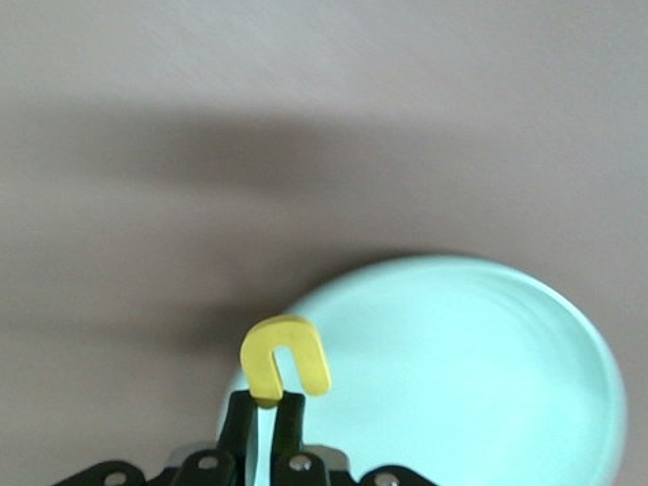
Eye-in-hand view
Locate a green plate with one point.
Answer: [463, 382]
What distance is there between pixel [117, 10] and pixel [370, 133]?
Answer: 120 mm.
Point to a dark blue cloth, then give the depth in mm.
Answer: The camera can't see the dark blue cloth from here.
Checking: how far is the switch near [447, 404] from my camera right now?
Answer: There isn't a switch in this view.
